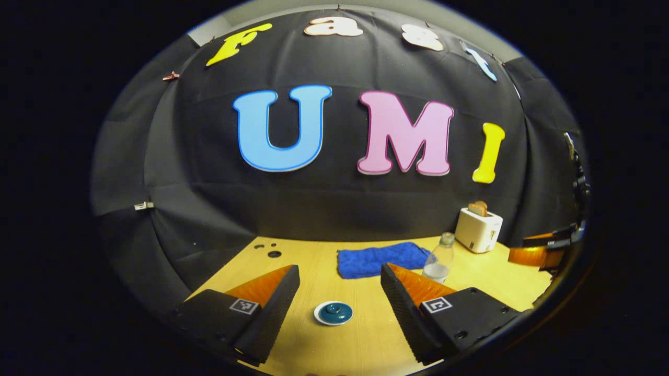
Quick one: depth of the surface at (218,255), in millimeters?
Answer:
It's roughly 621 mm from the lens.
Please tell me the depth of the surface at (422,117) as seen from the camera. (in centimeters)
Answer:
Around 48.0 cm.
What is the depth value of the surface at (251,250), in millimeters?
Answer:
That's 609 mm.
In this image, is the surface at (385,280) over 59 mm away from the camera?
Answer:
yes
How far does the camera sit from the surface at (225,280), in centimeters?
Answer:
Approximately 37.0 cm.
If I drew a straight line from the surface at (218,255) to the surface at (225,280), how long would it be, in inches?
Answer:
The distance is about 13.6 in.
